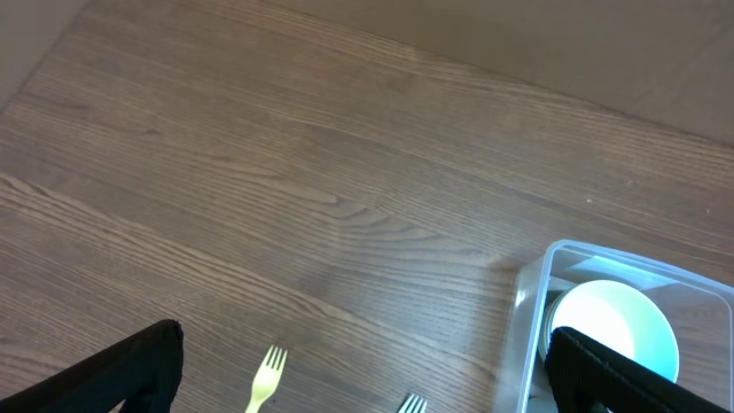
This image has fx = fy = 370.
what side of the gripper is the container located at (694, 299) on, horizontally speaking, in this image?

right

To put the container located at (694, 299) where the fork located at (266, 380) is, should it go right or left in the photo?

left

With the container located at (694, 299) as the fixed target, is the fork located at (266, 380) moved down or up in the image?

up

Does pushing the gripper 9 centimeters ahead make its fingertips undershoot the fork located at (266, 380)? Yes or no?

yes

